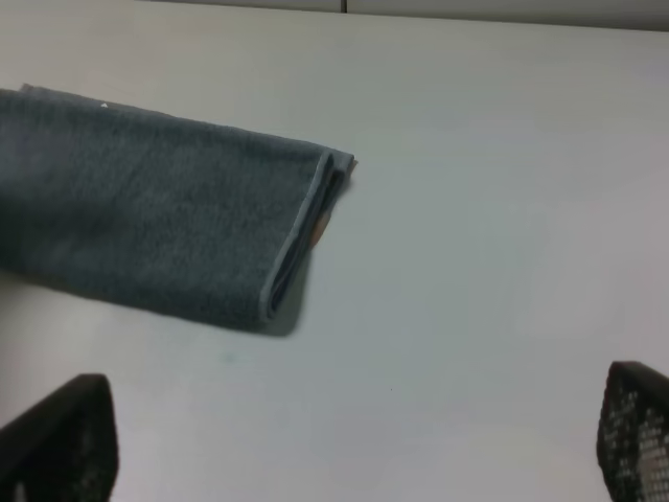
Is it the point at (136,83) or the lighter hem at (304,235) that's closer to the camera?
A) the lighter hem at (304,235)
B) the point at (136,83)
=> A
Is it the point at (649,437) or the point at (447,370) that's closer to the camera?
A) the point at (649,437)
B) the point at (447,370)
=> A
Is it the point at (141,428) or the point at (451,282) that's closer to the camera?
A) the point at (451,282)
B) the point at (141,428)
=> B
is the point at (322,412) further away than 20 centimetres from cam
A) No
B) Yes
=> B
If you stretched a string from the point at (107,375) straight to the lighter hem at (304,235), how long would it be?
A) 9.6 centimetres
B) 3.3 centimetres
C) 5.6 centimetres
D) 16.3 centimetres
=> D
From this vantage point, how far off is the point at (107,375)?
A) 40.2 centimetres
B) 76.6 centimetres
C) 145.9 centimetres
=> A
